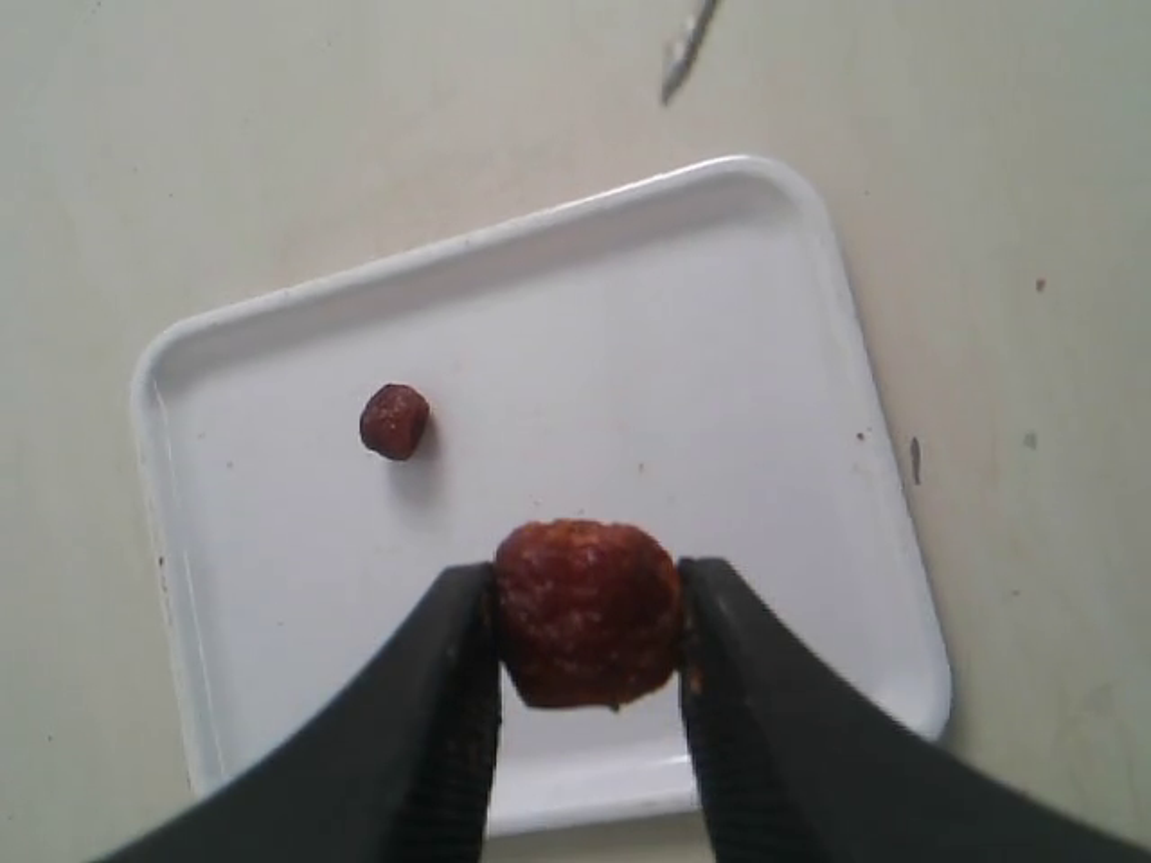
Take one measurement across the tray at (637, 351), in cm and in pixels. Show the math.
Physical size ~ 26.7 cm
Opposite edges: (156, 554), (888, 437)
Size in pixels = sqrt((888 - 156)**2 + (554 - 437)**2) = 741 px
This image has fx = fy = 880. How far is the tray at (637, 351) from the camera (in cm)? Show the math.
Depth = focal length * physical size / size in pixels = 880 * 26.7 / 741 = 31.7 cm
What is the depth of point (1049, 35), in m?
0.27
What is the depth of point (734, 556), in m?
0.28
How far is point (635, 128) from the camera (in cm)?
30.1
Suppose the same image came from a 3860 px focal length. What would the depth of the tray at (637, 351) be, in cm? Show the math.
Depth = focal length * physical size / size in pixels = 3860 * 26.7 / 741 = 139.1 cm
